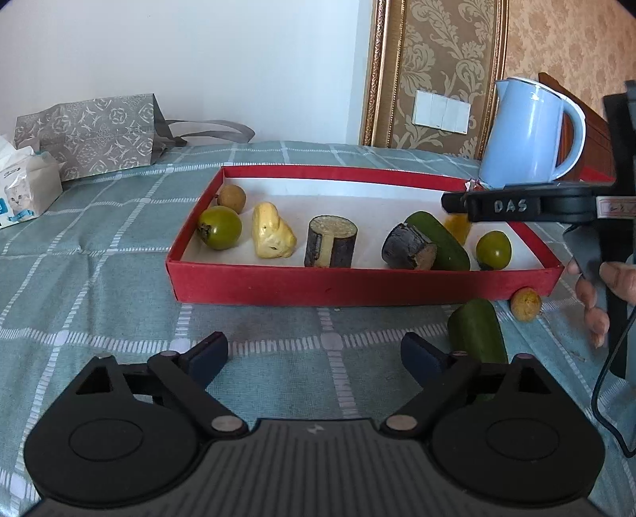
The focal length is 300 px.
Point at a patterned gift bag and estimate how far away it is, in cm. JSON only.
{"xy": [88, 135], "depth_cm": 33.4}
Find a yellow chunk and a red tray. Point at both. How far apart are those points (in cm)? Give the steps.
Yellow chunk: at (272, 231), depth ≈ 21.2 cm
Red tray: at (358, 284), depth ≈ 17.7 cm
Gap across the image ≈ 6.7 cm
Depth gap = 21.2 − 17.7 = 3.5 cm
Distance = √(gap across the image² + depth gap²) = √(6.7² + 3.5²) = 7.6 cm
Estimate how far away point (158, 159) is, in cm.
42.1
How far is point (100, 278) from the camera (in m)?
0.191
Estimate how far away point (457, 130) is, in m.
0.673
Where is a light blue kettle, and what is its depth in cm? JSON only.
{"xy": [525, 135], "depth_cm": 40.4}
